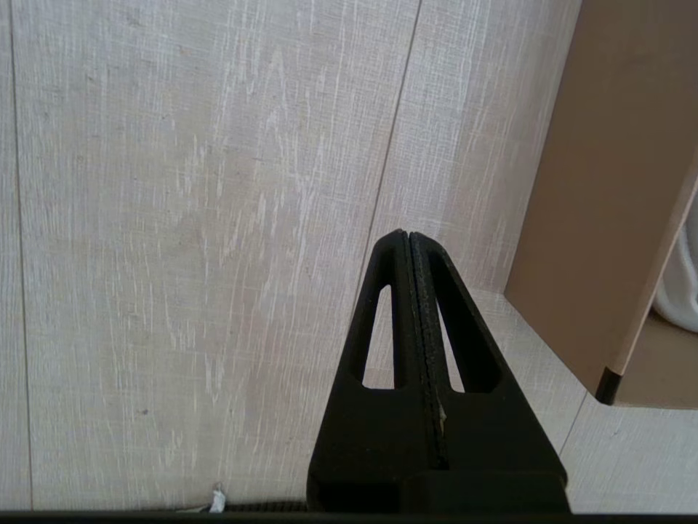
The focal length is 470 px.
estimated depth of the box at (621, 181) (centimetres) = 22.6
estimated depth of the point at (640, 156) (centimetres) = 21.3
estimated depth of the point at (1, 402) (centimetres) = 32.2
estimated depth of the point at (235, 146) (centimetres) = 28.2
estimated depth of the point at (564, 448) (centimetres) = 39.6
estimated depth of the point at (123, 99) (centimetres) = 26.7
